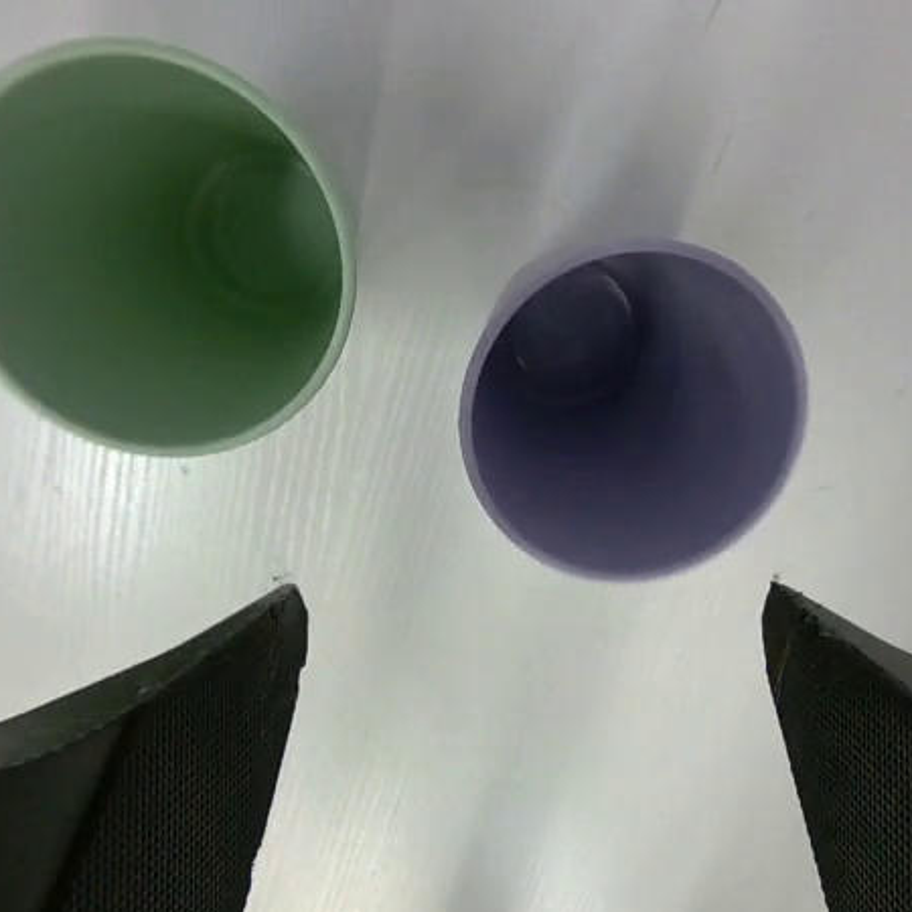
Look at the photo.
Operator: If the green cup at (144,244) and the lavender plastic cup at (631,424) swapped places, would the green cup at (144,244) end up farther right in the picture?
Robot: Yes.
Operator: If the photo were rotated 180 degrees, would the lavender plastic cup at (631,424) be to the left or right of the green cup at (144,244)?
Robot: Left.
